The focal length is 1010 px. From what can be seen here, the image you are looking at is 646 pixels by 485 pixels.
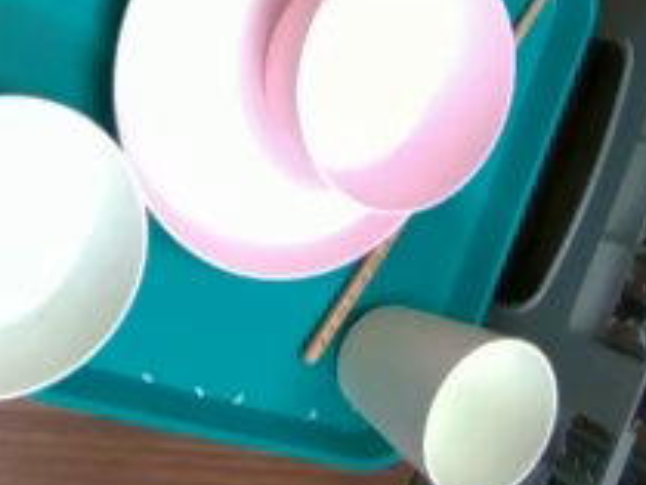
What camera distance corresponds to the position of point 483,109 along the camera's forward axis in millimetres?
483

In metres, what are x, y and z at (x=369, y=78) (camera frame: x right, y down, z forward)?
(0.021, -0.079, 0.489)

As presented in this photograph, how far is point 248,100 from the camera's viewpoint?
458 mm

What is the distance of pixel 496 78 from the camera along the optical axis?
48.2cm

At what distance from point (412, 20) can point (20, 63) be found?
191mm

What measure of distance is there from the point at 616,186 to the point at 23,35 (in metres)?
0.31

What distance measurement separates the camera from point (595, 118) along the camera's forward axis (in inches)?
21.88

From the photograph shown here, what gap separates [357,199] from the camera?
1.534 feet

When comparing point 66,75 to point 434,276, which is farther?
point 434,276

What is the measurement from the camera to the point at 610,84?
0.56 metres

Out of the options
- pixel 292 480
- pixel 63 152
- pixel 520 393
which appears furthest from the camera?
pixel 292 480

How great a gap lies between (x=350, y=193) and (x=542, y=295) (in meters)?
0.14

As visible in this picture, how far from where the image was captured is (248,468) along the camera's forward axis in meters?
0.52

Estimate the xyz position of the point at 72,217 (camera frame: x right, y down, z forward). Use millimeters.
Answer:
(-102, -10, 402)

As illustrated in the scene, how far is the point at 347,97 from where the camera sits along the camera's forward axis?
485 millimetres

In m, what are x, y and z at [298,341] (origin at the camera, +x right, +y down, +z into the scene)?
(-0.014, 0.049, 0.514)

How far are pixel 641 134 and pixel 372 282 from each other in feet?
0.51

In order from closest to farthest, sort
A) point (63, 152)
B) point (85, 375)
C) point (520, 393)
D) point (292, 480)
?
point (63, 152), point (85, 375), point (520, 393), point (292, 480)

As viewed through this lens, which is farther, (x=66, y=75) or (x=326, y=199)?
(x=326, y=199)

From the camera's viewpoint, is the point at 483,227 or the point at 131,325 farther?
the point at 483,227

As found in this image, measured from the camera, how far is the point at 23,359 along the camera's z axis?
394 mm

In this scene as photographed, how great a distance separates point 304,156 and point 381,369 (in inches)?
4.30

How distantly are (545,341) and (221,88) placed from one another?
0.723ft
